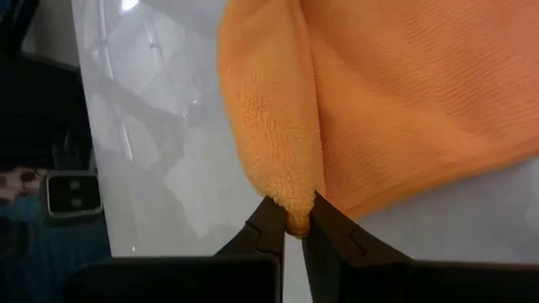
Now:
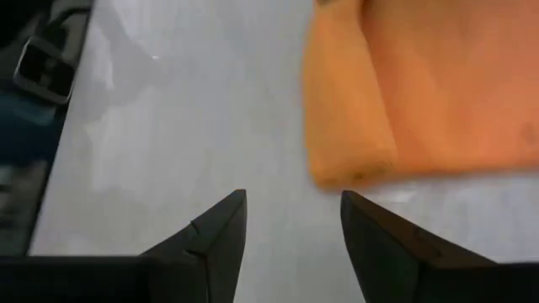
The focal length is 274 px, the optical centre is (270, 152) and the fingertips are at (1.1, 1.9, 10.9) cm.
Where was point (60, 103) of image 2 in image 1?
[97, 214]
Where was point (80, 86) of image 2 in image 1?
[107, 184]
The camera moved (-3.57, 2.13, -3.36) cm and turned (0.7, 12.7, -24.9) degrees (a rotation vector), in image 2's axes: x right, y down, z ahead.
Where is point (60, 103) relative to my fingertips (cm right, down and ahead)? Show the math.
Same point in image 1: (97, 214)
Lens distortion: small
Without the rotation = (97, 214) rotated by (-0.7, -12.7, 24.9) degrees = (-16, 121)
Shift in x = -16 - 60 = -76 px
Pixels from centre = -16 - 270 = -286 px
Depth = (focal length * move right - pixels from centre * move ahead) / shift = (274 * (-3.57) - (-286) * (-3.36)) / (-76) = (-978.18 - 960.96) / (-76) = -1939.14 / (-76) = 25.5 cm
Right of the camera: about -19.8 cm
Down from the camera: about -4.6 cm
From the fingertips = (right, down, depth) - fingertips = (-19.8, -4.6, 25.5) - (1.1, 1.9, 10.9) = (-20.9, -6.5, 14.6) cm
Between the fingers? no
